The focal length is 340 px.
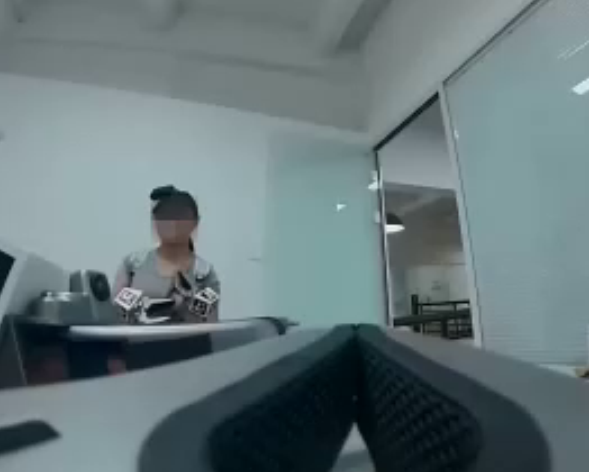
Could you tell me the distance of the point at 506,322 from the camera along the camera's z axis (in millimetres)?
1363

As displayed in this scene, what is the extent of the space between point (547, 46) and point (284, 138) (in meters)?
1.91

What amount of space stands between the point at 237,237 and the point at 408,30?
1.98 metres

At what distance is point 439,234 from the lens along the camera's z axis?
2578 mm

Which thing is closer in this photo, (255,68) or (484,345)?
(484,345)

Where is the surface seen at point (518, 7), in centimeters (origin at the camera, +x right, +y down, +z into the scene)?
(107.1, -108.0, 116.8)

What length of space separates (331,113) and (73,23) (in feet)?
7.89

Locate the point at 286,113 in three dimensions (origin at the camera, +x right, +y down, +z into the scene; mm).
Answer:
(-85, -1008, 2705)

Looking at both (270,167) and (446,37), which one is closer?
(446,37)

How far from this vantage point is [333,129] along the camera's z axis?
2713 mm

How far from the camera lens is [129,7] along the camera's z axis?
244.1 centimetres

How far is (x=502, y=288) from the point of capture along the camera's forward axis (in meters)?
1.39

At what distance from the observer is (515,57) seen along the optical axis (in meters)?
1.25

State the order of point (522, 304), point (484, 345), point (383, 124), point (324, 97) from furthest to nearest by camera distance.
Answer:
point (324, 97), point (383, 124), point (484, 345), point (522, 304)

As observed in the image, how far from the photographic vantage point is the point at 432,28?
6.094 ft

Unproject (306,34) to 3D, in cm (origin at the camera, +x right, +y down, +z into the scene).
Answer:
(6.8, -191.6, 289.1)

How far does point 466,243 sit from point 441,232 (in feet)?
3.24

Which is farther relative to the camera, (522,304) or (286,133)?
(286,133)

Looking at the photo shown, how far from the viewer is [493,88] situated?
141.3 cm

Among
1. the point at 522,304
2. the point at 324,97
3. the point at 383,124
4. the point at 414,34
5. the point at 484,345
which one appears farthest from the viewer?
the point at 324,97

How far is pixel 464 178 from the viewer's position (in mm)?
1647

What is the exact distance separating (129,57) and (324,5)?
1.71 metres

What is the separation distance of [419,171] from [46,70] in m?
3.12
